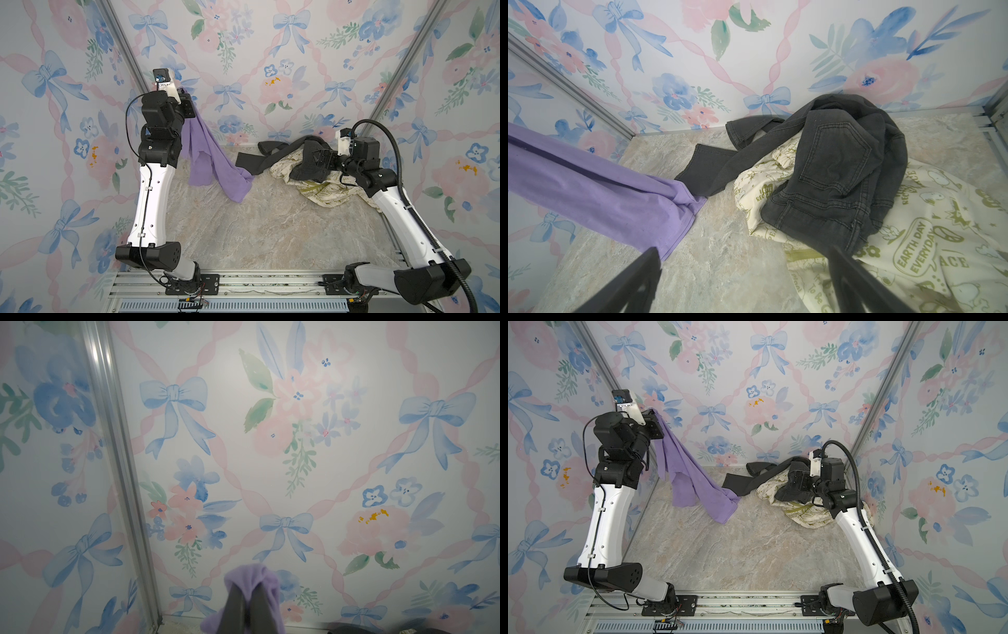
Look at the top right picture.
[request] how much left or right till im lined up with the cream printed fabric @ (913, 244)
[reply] Right by 0.235 meters.
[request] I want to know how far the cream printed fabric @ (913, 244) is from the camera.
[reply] About 0.241 meters.
